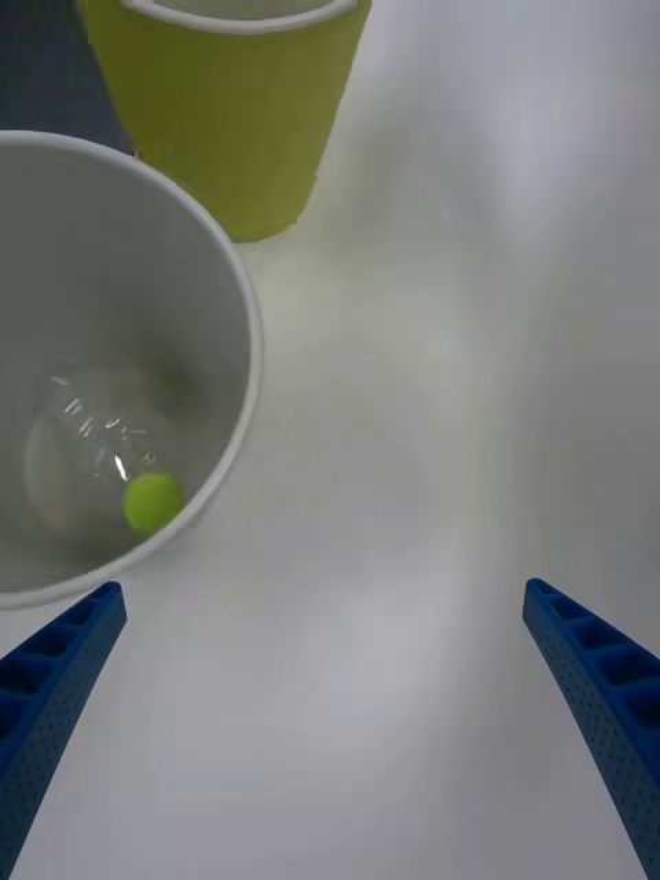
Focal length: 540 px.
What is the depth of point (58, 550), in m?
0.39
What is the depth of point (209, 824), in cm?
38.8
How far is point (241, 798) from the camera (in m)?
0.40
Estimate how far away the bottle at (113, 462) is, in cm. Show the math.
True size ≈ 13.9 cm
Opposite edges: (98, 372), (127, 537)
Size in the image = √((127 − 98)² + (537 − 372)²) = 168 px
Distance = focal length × true size ÷ size in the image = 540 × 13.9 ÷ 168 = 44.7 cm
